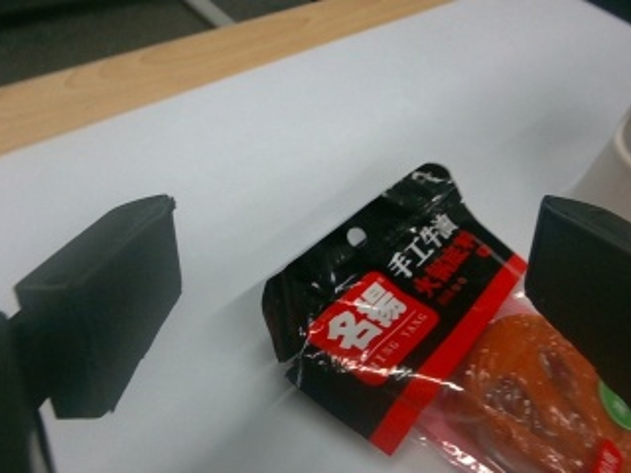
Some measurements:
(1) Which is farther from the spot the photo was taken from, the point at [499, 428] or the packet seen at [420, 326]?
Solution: the packet seen at [420, 326]
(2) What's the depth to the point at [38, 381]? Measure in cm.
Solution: 6.4 centimetres
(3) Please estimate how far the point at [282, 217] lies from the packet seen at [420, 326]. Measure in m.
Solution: 0.076 metres
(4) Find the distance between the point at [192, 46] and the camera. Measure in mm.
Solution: 289 millimetres
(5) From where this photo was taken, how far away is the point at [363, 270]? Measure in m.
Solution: 0.165 metres
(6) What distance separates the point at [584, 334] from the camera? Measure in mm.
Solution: 80 millimetres
